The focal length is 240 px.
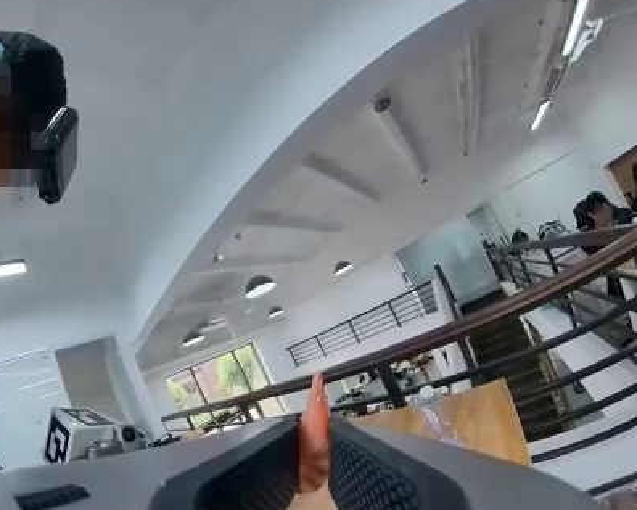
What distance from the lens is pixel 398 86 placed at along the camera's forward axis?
2.874m

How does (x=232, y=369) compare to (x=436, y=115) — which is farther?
(x=232, y=369)

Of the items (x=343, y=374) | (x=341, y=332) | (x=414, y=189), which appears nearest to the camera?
(x=343, y=374)

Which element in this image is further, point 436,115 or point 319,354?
point 319,354

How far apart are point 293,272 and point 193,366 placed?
369.5cm

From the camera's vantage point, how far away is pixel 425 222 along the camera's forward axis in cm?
577.5

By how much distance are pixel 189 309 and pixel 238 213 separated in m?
5.011

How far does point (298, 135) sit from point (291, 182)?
9.668ft

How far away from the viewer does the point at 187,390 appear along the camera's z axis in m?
5.131

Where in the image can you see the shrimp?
(312, 443)

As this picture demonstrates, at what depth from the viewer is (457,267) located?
18.804 feet

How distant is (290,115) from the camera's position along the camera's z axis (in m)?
1.106

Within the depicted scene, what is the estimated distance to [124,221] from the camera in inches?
95.79

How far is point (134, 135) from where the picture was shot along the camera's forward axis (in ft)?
6.759

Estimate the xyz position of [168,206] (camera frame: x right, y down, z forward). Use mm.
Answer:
(-1236, -437, 1863)

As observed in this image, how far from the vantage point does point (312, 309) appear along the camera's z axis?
7.293 m

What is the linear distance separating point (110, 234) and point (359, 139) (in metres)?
3.774

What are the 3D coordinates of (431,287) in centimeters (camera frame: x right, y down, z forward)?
(286.3, 74.3, 578.7)
